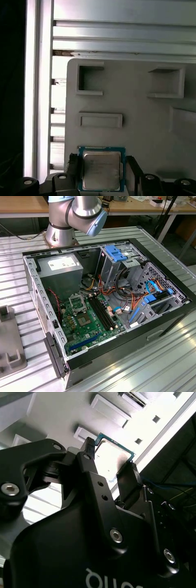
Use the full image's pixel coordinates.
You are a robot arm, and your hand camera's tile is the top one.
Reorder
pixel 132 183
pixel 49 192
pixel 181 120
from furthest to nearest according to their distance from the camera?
pixel 181 120, pixel 132 183, pixel 49 192

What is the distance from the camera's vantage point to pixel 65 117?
263 millimetres

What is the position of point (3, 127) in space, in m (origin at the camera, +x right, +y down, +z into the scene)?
(-0.544, 0.167, 1.101)

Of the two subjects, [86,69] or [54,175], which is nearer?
[54,175]

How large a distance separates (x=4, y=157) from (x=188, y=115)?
1146 millimetres

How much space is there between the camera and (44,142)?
0.892ft

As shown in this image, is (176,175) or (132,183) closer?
(132,183)

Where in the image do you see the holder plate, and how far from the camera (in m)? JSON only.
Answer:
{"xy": [144, 126], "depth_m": 0.266}

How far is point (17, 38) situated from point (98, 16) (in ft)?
3.127

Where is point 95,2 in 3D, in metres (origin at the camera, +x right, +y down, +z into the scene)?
(-0.004, -0.130, 0.266)

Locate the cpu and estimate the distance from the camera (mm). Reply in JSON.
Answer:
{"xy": [101, 171], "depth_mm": 153}

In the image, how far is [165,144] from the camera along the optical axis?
26.8 cm

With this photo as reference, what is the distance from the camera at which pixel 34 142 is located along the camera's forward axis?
0.271 m

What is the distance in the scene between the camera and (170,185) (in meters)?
0.113

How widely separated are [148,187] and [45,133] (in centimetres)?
19.8

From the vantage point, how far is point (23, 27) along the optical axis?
1.079 metres

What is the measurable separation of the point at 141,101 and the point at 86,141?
0.299 feet

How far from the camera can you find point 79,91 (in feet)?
0.737

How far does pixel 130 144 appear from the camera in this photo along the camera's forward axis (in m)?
0.266
